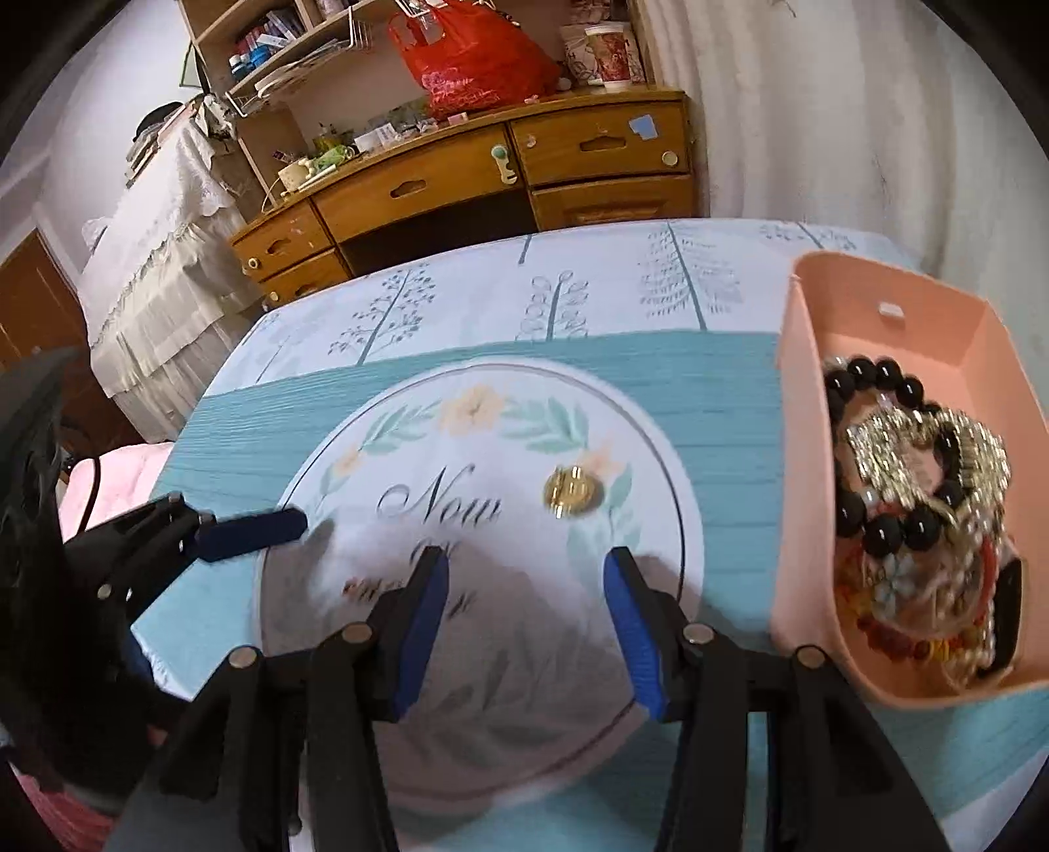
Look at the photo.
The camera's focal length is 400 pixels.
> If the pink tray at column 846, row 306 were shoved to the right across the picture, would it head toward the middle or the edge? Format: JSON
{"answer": "the edge"}
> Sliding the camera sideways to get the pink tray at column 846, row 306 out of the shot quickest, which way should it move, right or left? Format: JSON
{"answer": "left"}
